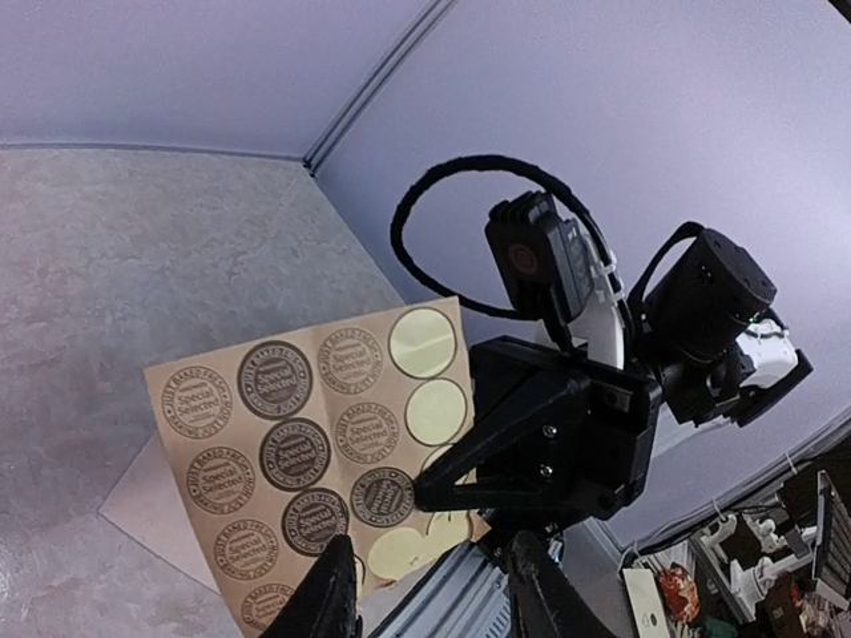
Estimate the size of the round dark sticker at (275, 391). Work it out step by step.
Physical size: about 2.6 cm
Endpoints: (275, 342), (275, 419)
Size in pixels = 419 - 342 = 77 px
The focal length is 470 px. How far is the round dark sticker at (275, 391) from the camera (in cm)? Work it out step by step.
Depth = focal length * physical size / size in pixels = 470 * 2.6 / 77 = 15.9 cm
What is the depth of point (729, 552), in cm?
106.4
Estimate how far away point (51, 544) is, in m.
0.249
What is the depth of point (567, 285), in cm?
18.3
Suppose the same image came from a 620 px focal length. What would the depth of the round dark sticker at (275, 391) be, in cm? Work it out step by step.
Depth = focal length * physical size / size in pixels = 620 * 2.6 / 77 = 20.9 cm
